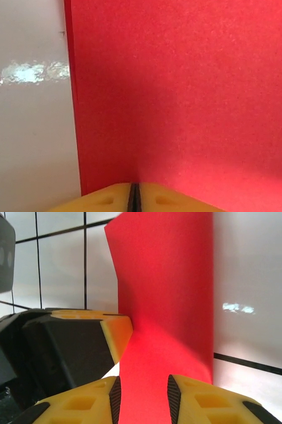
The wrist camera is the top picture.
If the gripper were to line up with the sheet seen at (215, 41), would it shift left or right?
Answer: right
